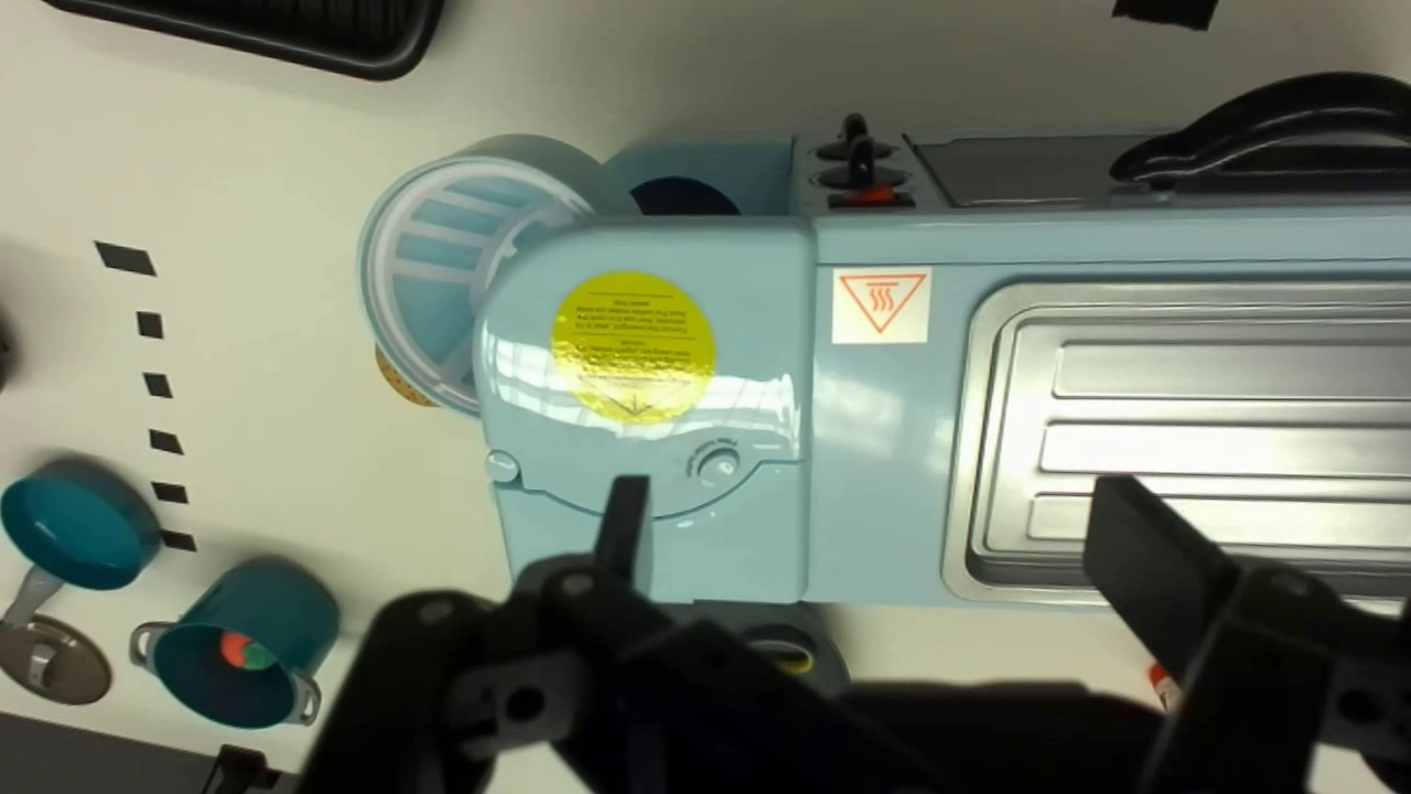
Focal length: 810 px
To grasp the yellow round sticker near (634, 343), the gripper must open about 6 cm.
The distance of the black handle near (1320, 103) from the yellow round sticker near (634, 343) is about 25 cm.
